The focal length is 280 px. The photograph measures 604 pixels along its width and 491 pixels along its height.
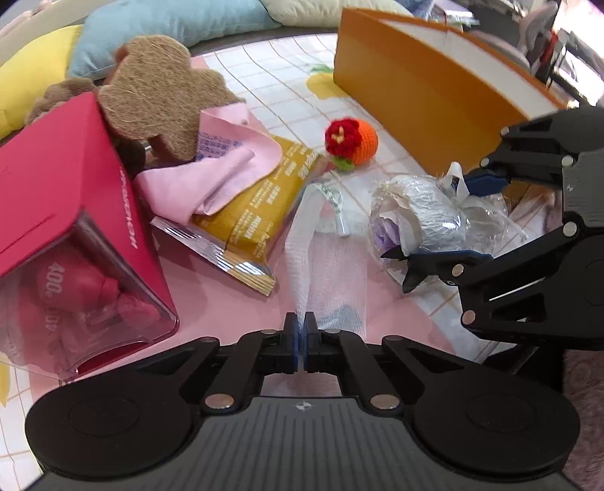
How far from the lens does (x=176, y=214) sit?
16.2cm

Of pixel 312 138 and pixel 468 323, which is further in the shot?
pixel 312 138

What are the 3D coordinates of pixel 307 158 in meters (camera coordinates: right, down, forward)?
(0.003, -0.070, 0.204)

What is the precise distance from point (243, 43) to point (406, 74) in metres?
0.420

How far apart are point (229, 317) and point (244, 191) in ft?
0.271

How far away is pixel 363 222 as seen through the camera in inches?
8.82

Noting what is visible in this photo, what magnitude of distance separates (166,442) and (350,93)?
0.385m

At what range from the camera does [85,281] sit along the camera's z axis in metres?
0.098

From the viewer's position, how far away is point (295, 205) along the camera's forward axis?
19.5 centimetres

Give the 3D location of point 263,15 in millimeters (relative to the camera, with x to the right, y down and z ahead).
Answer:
(-83, -493, 429)

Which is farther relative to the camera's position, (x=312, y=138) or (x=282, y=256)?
(x=312, y=138)

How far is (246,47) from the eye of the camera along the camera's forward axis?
39.1 centimetres

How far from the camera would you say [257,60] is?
0.374m

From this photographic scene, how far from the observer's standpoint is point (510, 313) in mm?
93

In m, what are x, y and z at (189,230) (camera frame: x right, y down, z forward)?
(-0.075, -0.014, 0.173)

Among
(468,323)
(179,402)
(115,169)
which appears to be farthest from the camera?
(115,169)

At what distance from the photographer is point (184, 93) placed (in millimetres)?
165

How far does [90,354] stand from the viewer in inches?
5.36

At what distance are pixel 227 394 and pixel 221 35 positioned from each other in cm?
62.6

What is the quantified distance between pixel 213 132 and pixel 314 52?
14.05 inches

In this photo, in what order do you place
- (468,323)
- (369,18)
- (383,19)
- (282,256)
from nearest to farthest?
(468,323)
(282,256)
(369,18)
(383,19)

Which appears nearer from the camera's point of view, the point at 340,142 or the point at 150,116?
the point at 150,116
